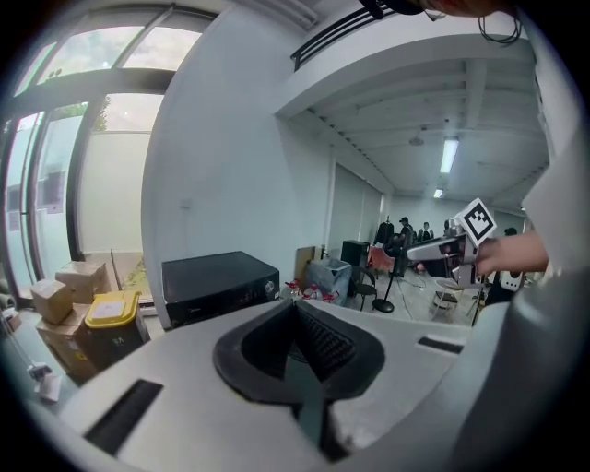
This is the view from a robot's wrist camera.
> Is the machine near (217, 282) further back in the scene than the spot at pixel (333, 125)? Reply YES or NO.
NO
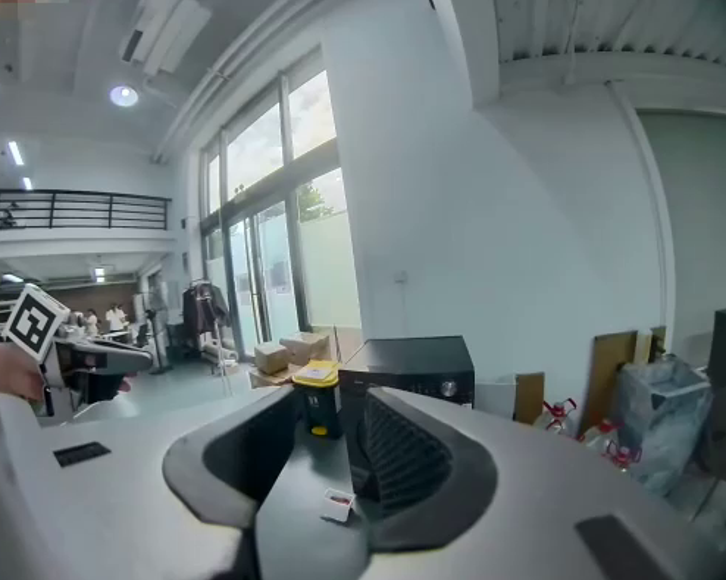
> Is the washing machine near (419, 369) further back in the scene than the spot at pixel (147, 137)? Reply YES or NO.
NO
